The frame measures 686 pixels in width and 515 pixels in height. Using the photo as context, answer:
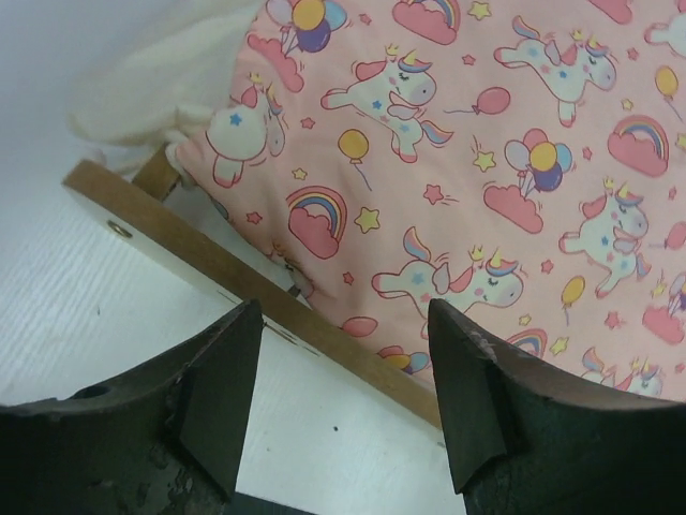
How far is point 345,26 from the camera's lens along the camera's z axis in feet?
0.731

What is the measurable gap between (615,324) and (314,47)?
0.244 metres

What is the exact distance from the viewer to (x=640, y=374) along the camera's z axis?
26.5 centimetres

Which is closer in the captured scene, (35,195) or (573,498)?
(573,498)

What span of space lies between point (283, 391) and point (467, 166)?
0.205 meters

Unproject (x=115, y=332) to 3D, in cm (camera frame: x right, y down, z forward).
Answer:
(-15.0, 4.8, 26.6)

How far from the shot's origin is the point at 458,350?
4.24 inches

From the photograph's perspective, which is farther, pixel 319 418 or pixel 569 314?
pixel 319 418

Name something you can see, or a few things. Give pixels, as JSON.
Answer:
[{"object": "wooden foot rail", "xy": [268, 311]}]

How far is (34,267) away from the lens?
0.249 m

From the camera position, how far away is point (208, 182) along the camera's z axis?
190 mm

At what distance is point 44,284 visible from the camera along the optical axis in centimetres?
25.1

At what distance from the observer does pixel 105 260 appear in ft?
0.871

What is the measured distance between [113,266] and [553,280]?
27.3 centimetres

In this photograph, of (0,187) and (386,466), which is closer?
(0,187)

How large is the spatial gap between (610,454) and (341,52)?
21.8 cm

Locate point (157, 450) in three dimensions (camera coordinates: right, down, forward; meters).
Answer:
(-0.032, 0.032, 0.068)

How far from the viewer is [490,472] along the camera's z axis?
0.086m
